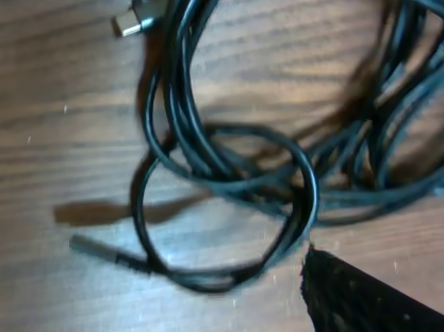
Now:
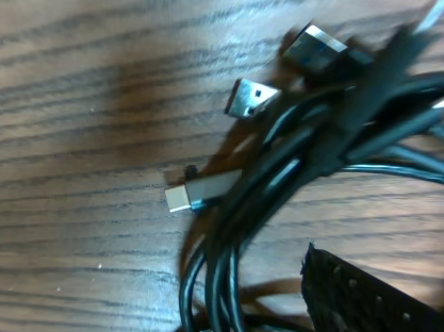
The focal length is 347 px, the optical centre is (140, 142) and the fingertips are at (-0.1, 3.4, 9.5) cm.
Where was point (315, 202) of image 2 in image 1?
[246, 19]
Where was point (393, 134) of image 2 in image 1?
out of view
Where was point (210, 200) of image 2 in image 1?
[156, 20]
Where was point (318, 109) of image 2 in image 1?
out of view
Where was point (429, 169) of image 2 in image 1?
out of view
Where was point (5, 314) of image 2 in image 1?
out of view
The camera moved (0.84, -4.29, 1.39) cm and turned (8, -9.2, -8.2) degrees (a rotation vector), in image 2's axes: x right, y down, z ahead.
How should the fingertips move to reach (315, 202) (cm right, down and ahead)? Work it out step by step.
Match in image 1: (246, 19)
Lens distortion: small
Without the rotation = (246, 19) rotated by (-8, 9.2, 8.2) degrees = (319, 86)
Shift in y = 86 - 202 = -116 px
Pixels from centre = 86 - 142 = -56 px
Depth = (focal length · move down - pixels from centre · move ahead) / shift = (347 · (-4.29) - (-56) · 1.39) / (-116) = (-1488.63 - (-77.84)) / (-116) = -1410.79 / (-116) = 12.2 cm
Right of the camera = (x - centre x) · depth / focal length = (315 - 140) · 12.2 / 347 = 6.2 cm
Down from the camera = (y - centre y) · depth / focal length = (202 - 142) · 12.2 / 347 = 2.1 cm
Offset = (right, down, depth) - fingertips = (6.2, 2.1, 12.2) - (-0.1, 3.4, 9.5) = (6.3, -1.3, 2.7) cm
Between the fingers? no
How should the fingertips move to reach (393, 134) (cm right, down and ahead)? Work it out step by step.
Match in image 1: out of view, so can't triangulate
Depth by eye ≈ 8.1 cm
Right of the camera = (x - centre x) · depth / focal length = (393 - 140) · 8.1 / 347 = 5.9 cm
Down from the camera = (y - centre y) · depth / focal length = (134 - 142) · 8.1 / 347 = -0.2 cm
Offset = (right, down, depth) - fingertips = (5.9, -0.2, 8.1) - (-0.1, 3.4, 9.5) = (6.0, -3.6, -1.4) cm
Between the fingers? no
